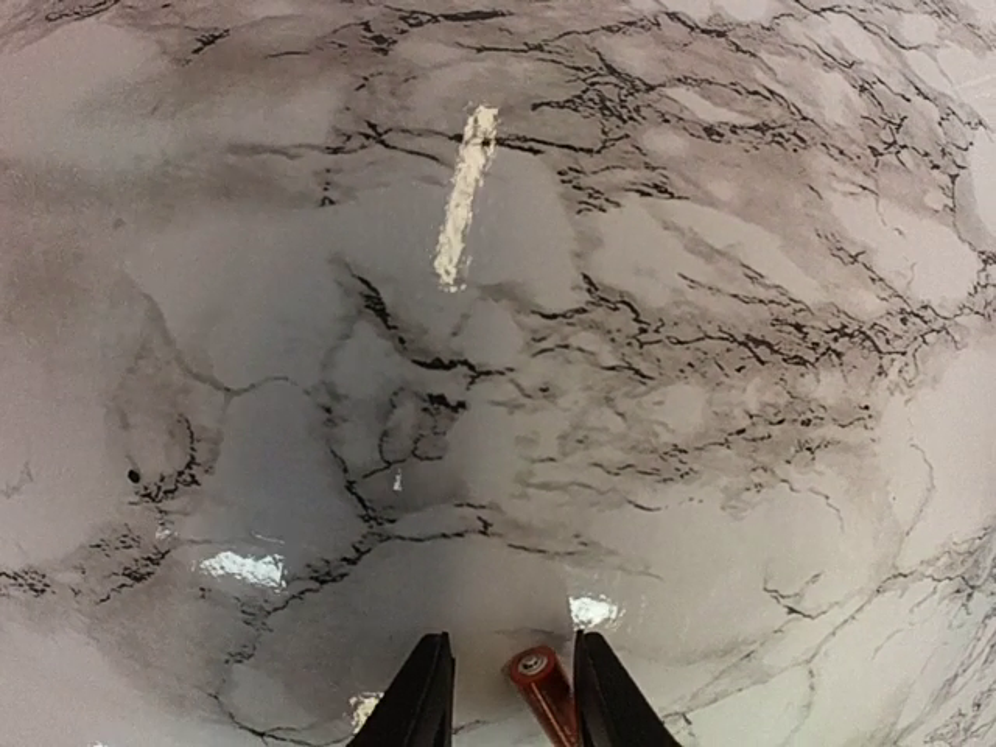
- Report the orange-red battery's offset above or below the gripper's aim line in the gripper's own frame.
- Down: 0.009 m.
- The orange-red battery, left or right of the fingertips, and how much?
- Right: 0.005 m.
